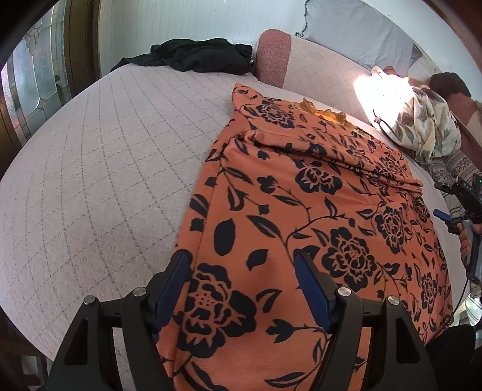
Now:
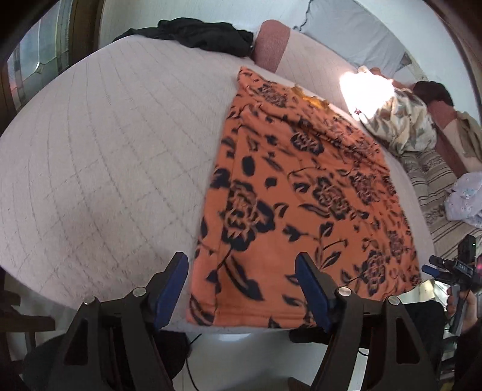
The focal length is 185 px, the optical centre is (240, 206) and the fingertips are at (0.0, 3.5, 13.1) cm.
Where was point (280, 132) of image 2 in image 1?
[279, 170]
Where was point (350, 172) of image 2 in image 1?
[376, 210]
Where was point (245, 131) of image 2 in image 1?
[227, 178]
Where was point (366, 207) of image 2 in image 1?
[397, 255]
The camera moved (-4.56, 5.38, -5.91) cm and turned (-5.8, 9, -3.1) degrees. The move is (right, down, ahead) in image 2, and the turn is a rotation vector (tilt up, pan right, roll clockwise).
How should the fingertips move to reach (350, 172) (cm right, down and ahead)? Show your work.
Match in image 1: (376, 210)
Lens distortion: too large to triangulate
Depth by eye ≈ 28.5 cm
Right of the camera ≈ 19.5 cm
Down from the camera ≈ -6.1 cm
From the fingertips = (right, down, depth) - fingertips = (19.5, -6.1, 28.5) - (0.0, 3.5, 13.1) = (19.5, -9.6, 15.4) cm
Would the fingertips close on that exact spot? no
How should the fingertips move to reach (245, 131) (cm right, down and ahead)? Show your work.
Match in image 1: (227, 178)
Lens distortion: small
Without the rotation = (227, 178) rotated by (5.8, -9, 3.1) degrees = (199, 156)
Shift in x = 199 - 245 = -46 px
Pixels from centre = 199 - 240 = -41 px
Depth = (focal length · move right - pixels from centre · move ahead) / shift = (185 · (-4.56) - (-41) · (-5.91)) / (-46) = (-843.6 - 242.31) / (-46) = -1085.91 / (-46) = 23.6 cm
Right of the camera ≈ 0.6 cm
Down from the camera ≈ -10.1 cm
From the fingertips = (right, down, depth) - fingertips = (0.6, -10.1, 23.6) - (0.0, 3.5, 13.1) = (0.6, -13.6, 10.5) cm
Would the fingertips close on that exact spot? no
